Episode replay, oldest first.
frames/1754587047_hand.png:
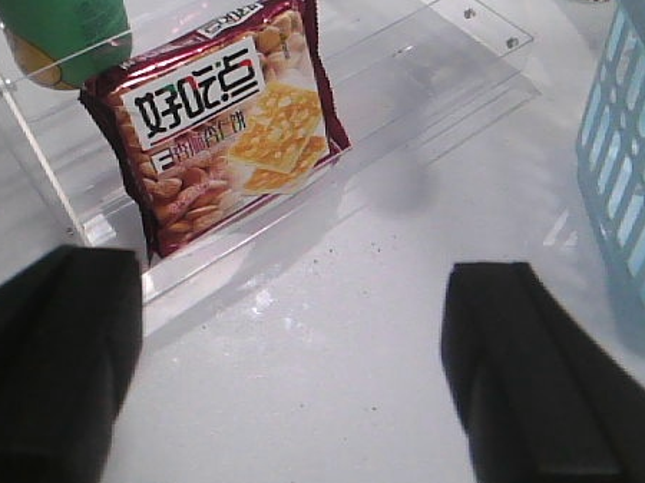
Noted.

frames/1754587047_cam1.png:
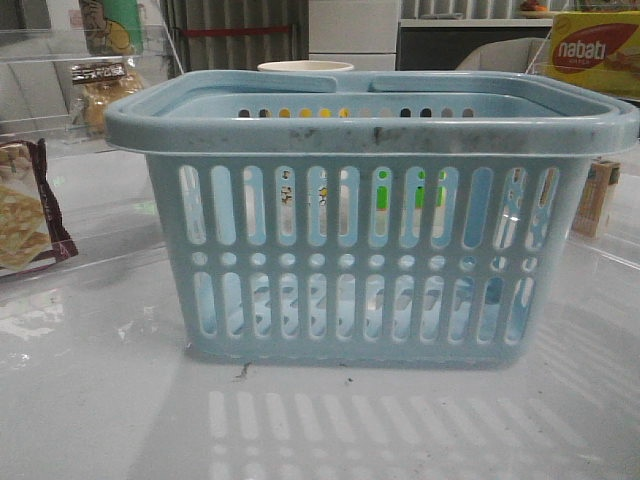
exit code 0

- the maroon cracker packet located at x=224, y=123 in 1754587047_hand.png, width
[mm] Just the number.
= 135
